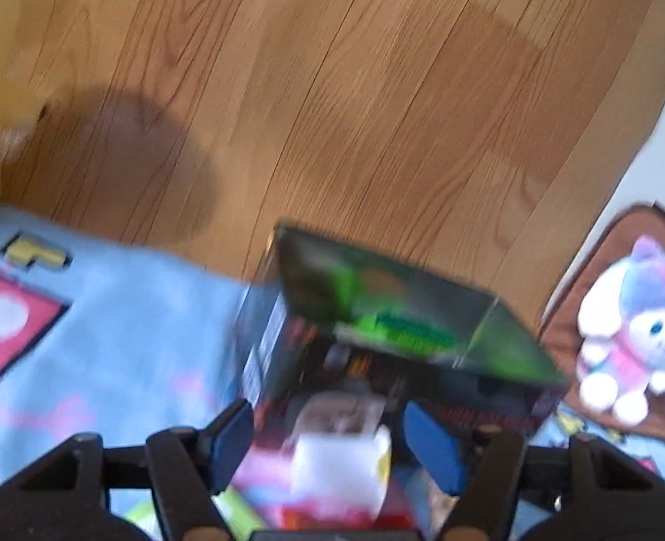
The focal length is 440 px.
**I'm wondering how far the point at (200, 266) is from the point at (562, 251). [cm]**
39.0 cm.

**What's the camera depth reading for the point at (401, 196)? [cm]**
41.2 cm.

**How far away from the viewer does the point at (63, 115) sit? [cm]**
32.3 cm.

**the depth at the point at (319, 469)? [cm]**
19.3 cm.

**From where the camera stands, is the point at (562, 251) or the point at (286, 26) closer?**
The point at (286, 26).

